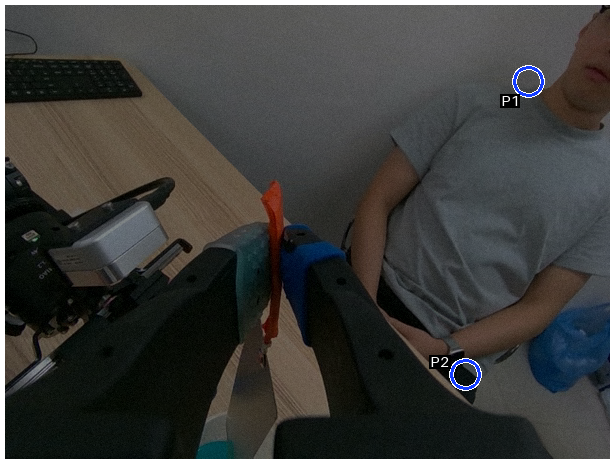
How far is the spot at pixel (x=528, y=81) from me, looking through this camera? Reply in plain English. Its depth is about 87.1 cm.
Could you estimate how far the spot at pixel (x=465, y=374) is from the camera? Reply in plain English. The depth is 77.1 cm.
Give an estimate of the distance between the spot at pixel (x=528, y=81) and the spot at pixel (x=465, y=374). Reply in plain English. approx 69.3 cm
